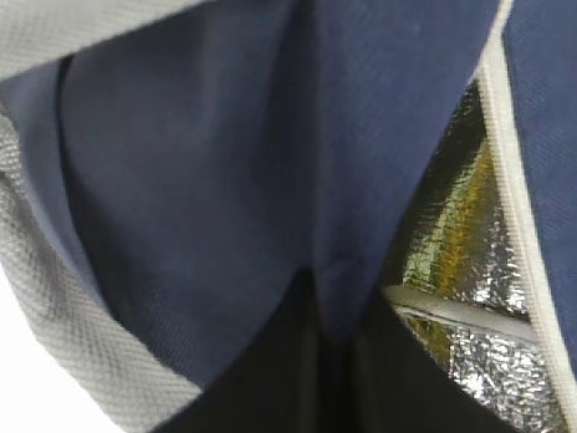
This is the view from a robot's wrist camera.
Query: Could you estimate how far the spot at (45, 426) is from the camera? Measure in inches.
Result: 10.7 inches.
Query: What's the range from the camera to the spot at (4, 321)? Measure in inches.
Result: Approximately 10.1 inches.
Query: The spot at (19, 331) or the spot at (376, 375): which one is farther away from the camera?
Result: Probably the spot at (19, 331).
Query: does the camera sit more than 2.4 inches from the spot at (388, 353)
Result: Yes
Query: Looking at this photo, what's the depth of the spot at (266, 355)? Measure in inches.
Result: Depth: 3.4 inches.
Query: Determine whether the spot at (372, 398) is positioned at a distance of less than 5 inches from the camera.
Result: Yes
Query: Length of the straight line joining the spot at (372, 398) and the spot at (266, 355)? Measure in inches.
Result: About 0.7 inches.
